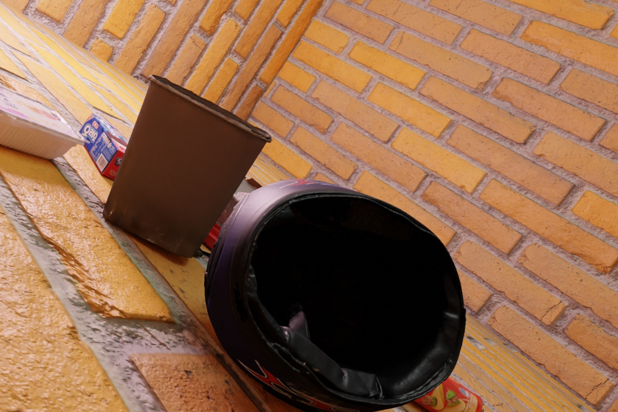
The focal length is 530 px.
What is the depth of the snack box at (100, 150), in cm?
102.5
